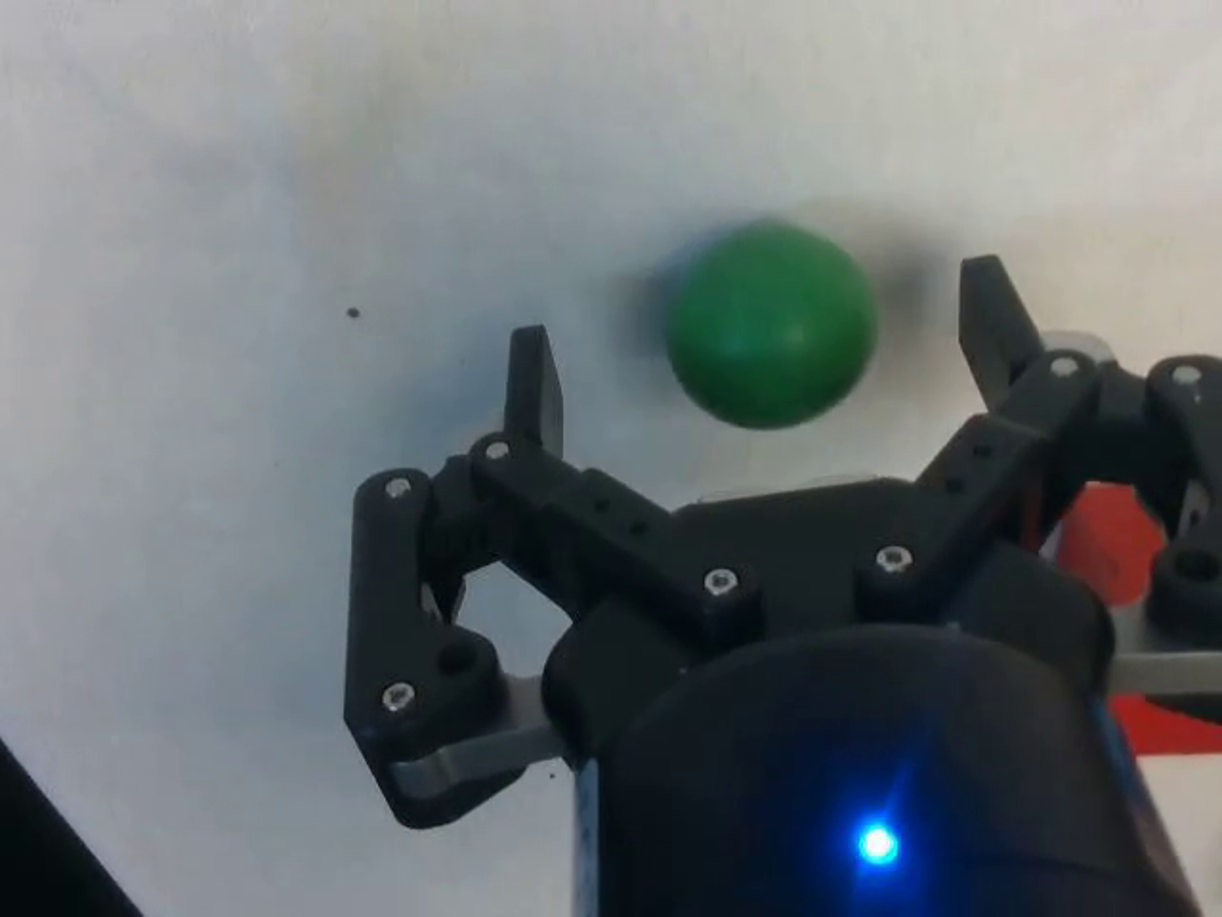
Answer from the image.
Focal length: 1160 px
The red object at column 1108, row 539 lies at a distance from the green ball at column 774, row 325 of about 11.9 cm.
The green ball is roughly 4.1 cm across.
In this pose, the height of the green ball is 4.2 cm.
